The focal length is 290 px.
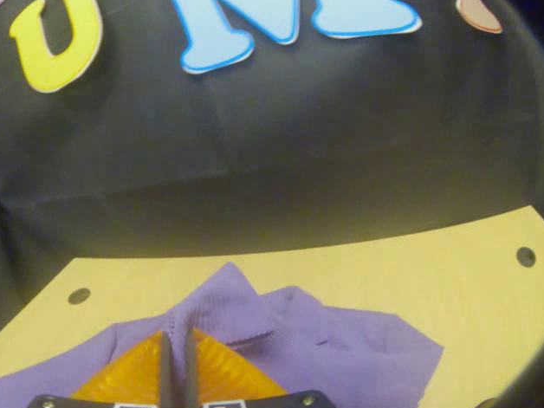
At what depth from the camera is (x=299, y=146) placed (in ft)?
1.310

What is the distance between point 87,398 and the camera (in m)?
0.054

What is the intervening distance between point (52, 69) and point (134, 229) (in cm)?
42.2

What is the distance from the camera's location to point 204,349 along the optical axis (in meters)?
0.110

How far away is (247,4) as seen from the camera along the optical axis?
0.961 feet

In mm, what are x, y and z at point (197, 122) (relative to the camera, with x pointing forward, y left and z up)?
(394, 107, 141)

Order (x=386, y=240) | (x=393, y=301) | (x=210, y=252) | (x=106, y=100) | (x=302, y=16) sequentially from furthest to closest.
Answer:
1. (x=210, y=252)
2. (x=386, y=240)
3. (x=106, y=100)
4. (x=393, y=301)
5. (x=302, y=16)

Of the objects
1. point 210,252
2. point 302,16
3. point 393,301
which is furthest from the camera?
point 210,252

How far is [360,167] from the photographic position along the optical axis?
409mm

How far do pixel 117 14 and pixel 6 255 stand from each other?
0.972 meters

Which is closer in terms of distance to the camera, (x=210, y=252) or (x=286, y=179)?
(x=286, y=179)

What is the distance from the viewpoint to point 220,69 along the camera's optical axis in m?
0.350

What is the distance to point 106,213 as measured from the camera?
1.632 feet

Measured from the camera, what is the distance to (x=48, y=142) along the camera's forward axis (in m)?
0.431

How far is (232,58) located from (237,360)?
38.8 centimetres

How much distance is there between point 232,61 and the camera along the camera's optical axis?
1.124ft

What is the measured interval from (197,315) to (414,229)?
439mm

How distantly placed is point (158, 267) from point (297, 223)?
0.928 feet

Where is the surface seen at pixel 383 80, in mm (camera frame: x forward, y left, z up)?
(335, -172, 187)

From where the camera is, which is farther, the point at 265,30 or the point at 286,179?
the point at 286,179

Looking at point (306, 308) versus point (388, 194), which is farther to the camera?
point (388, 194)

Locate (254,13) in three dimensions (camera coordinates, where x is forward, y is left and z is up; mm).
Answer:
(299, -5, 291)

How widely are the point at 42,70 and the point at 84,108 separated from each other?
0.162 metres
